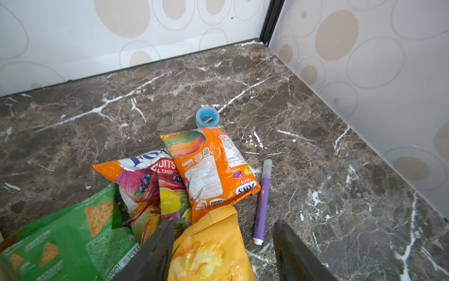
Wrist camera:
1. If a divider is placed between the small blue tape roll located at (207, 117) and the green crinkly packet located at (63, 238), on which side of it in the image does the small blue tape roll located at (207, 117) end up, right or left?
Right.
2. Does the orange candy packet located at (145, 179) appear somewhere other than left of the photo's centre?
No.
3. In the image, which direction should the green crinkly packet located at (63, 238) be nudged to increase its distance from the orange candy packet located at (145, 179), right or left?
Left.
